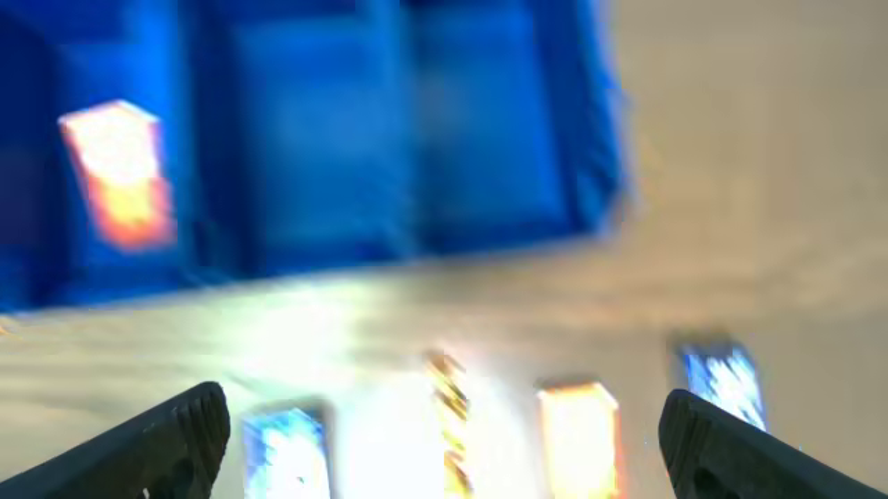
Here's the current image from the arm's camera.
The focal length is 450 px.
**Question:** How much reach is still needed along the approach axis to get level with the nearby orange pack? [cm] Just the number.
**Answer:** 12.4

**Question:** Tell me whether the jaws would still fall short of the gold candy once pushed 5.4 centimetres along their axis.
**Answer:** Yep

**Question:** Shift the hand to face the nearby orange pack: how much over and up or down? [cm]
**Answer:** 7.7 right and 14.5 down

